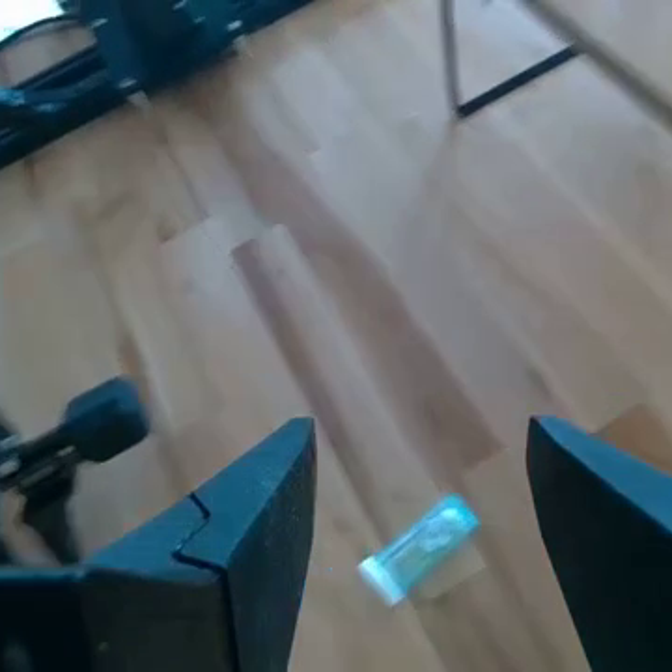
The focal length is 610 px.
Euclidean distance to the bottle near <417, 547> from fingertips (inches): 10
